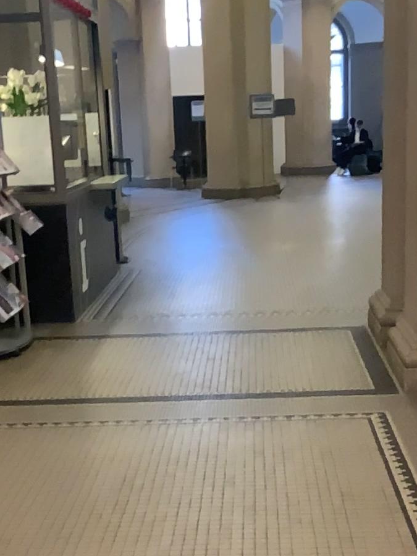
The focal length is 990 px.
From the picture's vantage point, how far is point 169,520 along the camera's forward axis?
368 centimetres

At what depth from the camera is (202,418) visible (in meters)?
4.88

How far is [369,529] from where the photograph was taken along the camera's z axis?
11.6 ft

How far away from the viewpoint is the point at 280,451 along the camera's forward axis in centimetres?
440
